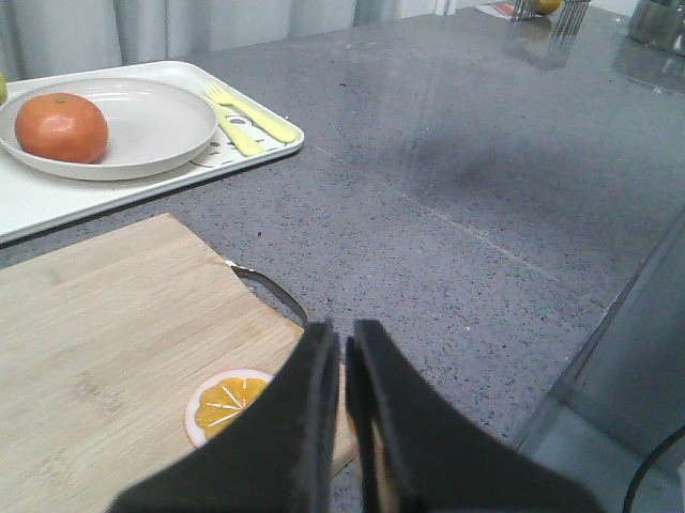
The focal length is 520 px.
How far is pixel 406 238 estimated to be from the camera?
1.513 feet

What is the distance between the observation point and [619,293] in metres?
0.441

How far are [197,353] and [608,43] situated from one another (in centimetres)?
117.8

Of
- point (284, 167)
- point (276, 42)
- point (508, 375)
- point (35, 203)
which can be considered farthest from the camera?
point (276, 42)

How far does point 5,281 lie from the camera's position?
1.113 ft

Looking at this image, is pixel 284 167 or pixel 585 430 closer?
pixel 284 167

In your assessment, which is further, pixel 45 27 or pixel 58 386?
pixel 45 27

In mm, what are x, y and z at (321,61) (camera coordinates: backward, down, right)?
(-816, -266, -34)

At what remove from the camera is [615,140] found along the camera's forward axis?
71.0 centimetres

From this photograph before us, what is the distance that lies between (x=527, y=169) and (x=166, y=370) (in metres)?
0.462

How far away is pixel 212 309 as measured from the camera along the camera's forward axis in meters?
0.343

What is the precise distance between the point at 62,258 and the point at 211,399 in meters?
0.162

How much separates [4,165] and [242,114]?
0.244m

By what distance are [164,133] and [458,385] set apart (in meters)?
0.396

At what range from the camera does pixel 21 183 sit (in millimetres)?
449

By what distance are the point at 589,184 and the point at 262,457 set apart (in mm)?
607

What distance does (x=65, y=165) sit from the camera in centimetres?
42.9

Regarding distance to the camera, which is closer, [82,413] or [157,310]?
[82,413]

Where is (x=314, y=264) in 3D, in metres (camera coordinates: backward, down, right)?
(-0.417, 0.025, -0.023)

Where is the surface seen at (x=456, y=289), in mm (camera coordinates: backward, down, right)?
(-416, 45, 90)

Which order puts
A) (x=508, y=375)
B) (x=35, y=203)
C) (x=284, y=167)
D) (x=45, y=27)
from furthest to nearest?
(x=45, y=27) → (x=284, y=167) → (x=35, y=203) → (x=508, y=375)

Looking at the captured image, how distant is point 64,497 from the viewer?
0.240 metres

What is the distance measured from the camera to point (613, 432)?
1.176m
